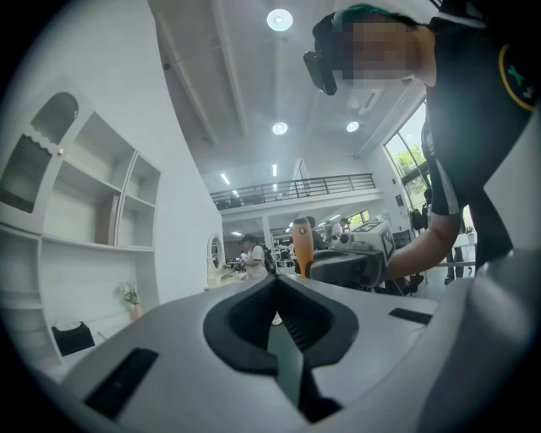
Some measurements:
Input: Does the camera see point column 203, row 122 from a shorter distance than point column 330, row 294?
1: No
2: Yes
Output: 1
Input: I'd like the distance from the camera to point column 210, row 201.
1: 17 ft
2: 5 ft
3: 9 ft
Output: 3
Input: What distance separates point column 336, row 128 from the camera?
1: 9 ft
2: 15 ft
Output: 2
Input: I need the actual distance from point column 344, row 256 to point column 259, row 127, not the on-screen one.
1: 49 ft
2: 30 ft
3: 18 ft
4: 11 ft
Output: 3
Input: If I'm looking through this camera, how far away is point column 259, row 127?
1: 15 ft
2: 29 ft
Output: 1
